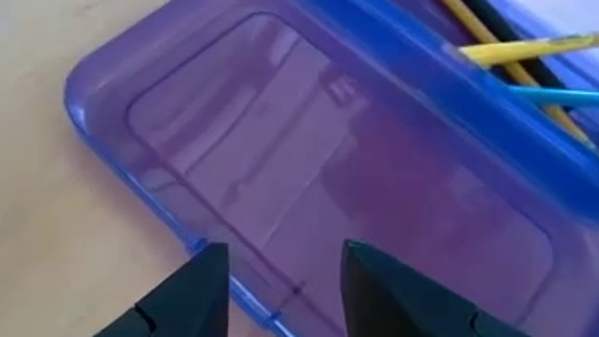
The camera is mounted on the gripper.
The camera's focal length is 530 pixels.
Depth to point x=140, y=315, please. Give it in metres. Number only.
0.070

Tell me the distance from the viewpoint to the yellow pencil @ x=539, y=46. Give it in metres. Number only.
0.320

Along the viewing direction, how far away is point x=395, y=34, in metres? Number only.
0.271

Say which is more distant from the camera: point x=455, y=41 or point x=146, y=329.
point x=455, y=41

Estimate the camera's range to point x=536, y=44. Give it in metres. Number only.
0.320

